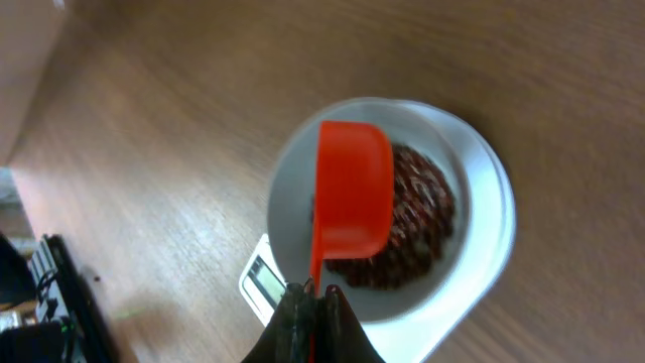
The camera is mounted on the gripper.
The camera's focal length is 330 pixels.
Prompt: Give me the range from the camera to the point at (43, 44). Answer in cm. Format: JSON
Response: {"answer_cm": 70.2}

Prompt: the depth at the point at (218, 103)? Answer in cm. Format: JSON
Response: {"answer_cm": 38.4}

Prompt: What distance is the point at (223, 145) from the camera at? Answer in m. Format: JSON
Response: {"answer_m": 0.369}

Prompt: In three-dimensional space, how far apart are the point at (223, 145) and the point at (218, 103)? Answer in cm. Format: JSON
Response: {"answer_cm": 5.5}

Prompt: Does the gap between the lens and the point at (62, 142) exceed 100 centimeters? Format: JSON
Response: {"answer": false}

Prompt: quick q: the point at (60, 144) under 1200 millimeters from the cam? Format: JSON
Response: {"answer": true}

